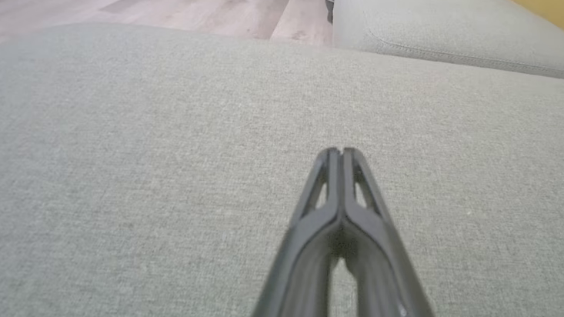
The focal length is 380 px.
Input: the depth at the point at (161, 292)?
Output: 18.2 cm
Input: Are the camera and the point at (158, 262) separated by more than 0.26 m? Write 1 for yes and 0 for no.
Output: 0
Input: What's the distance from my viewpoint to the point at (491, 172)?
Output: 24.9 cm
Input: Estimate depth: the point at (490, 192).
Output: 23.5 cm
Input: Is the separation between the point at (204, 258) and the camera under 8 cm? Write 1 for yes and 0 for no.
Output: 0
